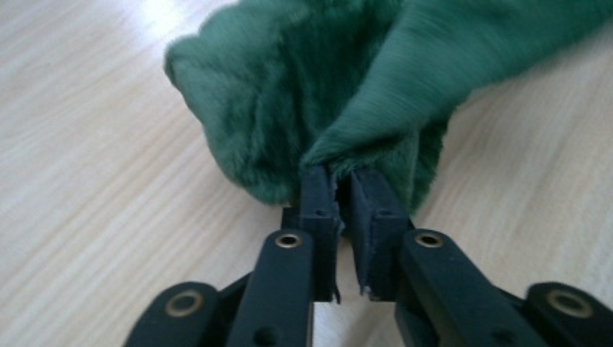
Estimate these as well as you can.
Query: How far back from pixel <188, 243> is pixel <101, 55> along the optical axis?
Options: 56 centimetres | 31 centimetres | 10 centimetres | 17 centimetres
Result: 10 centimetres
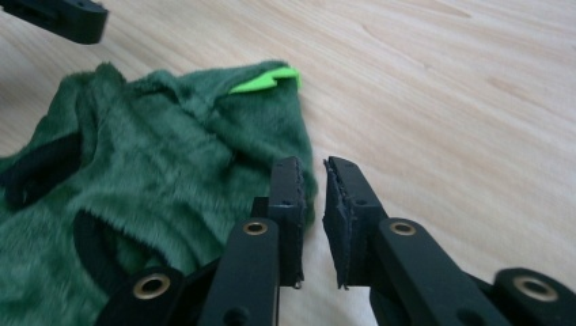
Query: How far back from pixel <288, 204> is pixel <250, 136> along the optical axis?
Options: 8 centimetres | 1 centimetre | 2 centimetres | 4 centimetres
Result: 8 centimetres
